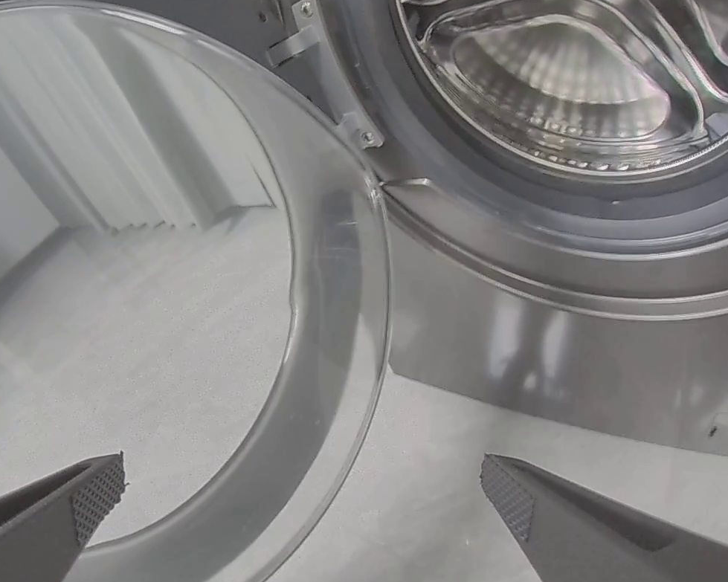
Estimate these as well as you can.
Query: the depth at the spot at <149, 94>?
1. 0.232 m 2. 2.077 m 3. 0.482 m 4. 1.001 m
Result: 4. 1.001 m
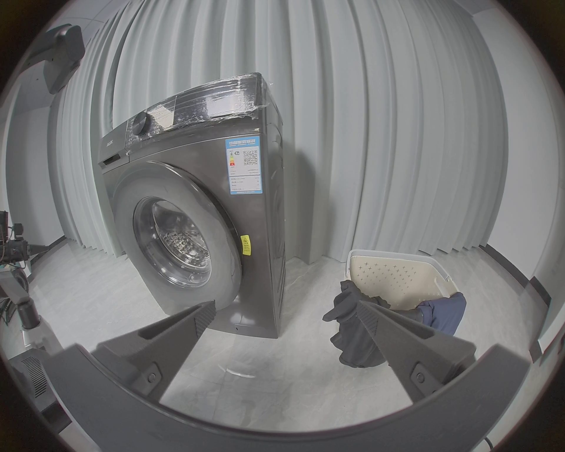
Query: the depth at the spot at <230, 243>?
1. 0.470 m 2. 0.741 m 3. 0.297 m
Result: 3. 0.297 m
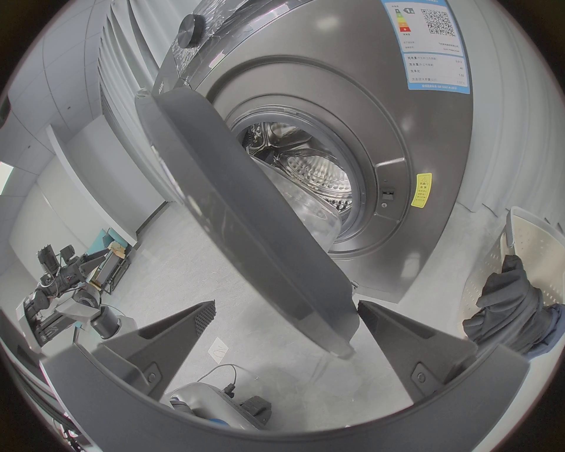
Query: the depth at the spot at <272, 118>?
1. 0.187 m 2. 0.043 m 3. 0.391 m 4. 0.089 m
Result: 1. 0.187 m
